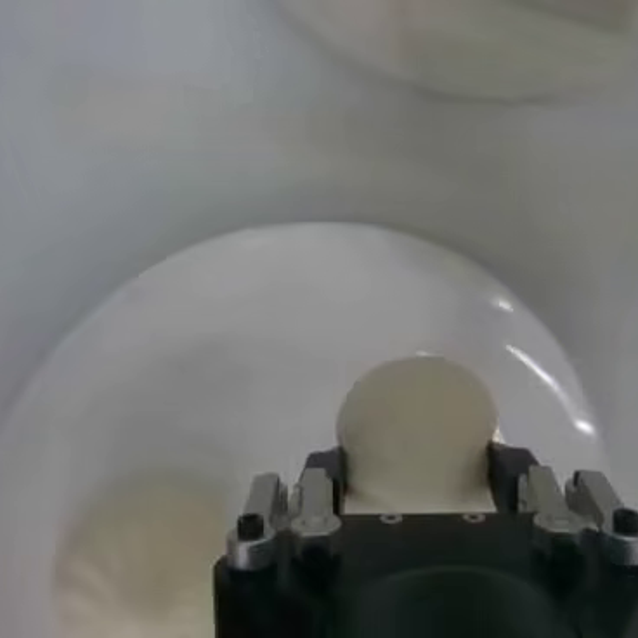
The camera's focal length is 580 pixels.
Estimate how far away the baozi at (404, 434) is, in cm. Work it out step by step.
True span ≈ 6.3 cm
Edge pixels: (337, 434), (496, 434)
Span in pixels = 496 − 337 = 159 px
Depth = focal length × true span / span in pixels = 580 × 6.3 / 159 = 23.0 cm
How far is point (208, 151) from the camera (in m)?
0.29
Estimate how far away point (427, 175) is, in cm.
32.0
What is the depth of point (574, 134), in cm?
34.2
